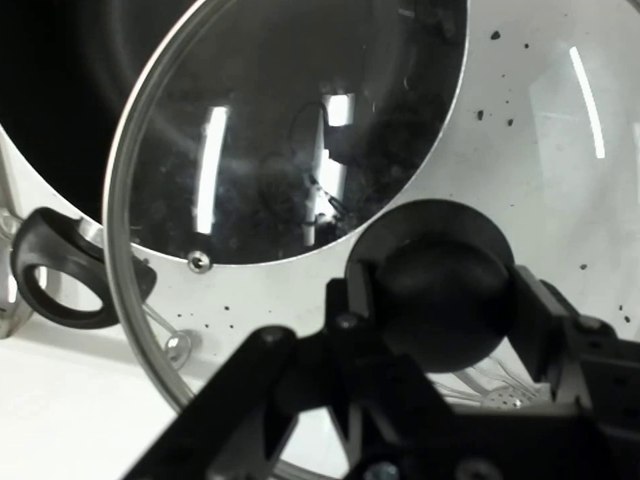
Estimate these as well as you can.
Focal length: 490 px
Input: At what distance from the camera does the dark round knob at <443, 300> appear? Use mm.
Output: 150mm
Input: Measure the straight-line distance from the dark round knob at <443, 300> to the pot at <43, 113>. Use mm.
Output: 288mm
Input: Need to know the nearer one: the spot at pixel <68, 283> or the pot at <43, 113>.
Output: the pot at <43, 113>
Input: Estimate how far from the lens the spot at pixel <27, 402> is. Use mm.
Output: 491mm
